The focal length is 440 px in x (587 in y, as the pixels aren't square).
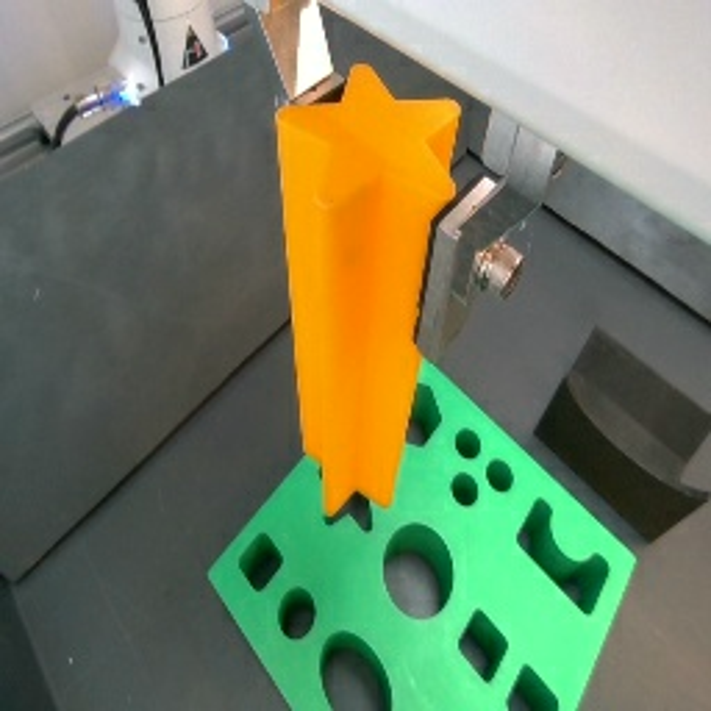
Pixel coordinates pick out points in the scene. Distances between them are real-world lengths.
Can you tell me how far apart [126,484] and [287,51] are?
370 mm

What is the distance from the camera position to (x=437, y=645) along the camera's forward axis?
0.302 m

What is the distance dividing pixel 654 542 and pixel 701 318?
239 millimetres

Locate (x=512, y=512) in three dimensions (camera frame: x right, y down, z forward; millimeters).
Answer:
(132, 92, 345)

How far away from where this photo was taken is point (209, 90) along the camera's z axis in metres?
0.422

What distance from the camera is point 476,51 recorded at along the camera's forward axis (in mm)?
73

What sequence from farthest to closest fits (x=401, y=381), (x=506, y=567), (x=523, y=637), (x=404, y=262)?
(x=506, y=567) > (x=523, y=637) > (x=401, y=381) > (x=404, y=262)

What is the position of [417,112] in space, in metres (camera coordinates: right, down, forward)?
(0.021, -0.056, 0.131)

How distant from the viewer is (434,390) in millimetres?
395

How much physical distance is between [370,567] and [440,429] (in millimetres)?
109

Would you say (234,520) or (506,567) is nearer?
(506,567)

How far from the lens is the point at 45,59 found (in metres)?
0.662

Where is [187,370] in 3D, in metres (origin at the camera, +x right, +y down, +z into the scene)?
(-0.157, 0.009, 0.426)

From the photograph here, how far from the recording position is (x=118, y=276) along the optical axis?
386 millimetres

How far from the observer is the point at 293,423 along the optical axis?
0.435 meters

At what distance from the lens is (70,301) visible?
0.366 meters

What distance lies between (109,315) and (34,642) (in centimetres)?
20.7

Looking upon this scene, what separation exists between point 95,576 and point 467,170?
0.572 meters

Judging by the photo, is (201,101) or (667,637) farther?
(201,101)

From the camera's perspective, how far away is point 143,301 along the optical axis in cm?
39.9

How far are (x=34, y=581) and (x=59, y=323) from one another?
166 millimetres

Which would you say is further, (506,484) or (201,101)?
(201,101)

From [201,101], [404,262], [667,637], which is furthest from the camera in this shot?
[201,101]
